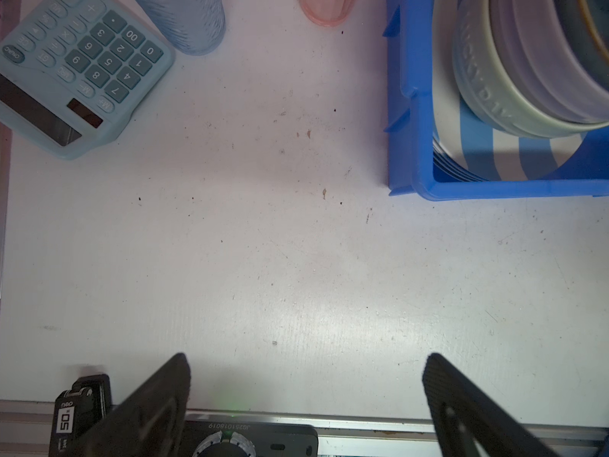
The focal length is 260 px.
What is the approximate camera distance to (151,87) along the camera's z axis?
0.261 meters

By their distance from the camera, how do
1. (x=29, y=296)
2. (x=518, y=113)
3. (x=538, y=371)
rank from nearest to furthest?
(x=518, y=113) < (x=29, y=296) < (x=538, y=371)

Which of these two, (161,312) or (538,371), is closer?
(161,312)

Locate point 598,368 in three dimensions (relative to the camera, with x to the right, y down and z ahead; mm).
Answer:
(367, 163, 316)

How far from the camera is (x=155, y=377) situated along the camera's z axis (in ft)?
0.264

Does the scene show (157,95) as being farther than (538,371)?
No

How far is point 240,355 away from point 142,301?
119mm

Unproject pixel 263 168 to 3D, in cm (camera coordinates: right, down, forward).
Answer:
(-4.5, -6.2, 28.1)

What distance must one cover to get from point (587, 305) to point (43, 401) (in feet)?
2.071

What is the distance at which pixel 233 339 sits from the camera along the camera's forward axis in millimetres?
286

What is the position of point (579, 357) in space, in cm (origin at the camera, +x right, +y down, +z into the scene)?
(34.1, 14.9, 31.4)

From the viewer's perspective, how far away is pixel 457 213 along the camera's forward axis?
11.71 inches

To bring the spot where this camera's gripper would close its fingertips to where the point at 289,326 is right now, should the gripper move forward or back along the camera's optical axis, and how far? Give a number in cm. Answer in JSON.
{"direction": "forward", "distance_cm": 19.5}

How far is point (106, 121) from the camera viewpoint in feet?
0.805

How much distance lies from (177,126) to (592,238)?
0.505m

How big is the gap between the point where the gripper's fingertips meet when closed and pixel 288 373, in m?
0.223

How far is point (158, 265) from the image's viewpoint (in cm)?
27.8

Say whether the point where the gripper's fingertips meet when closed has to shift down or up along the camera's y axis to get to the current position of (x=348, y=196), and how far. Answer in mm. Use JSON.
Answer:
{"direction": "up", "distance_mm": 84}

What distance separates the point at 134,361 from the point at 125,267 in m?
0.095

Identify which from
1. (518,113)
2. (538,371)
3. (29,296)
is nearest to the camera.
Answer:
(518,113)

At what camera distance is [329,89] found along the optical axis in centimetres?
28.3

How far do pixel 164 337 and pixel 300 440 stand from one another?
0.600 feet

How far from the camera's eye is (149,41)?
0.256 m

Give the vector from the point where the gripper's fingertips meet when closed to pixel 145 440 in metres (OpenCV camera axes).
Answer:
(-0.046, 0.007, -0.020)

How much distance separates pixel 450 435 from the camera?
0.265ft

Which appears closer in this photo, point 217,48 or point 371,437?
point 217,48

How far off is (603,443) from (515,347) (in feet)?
0.553
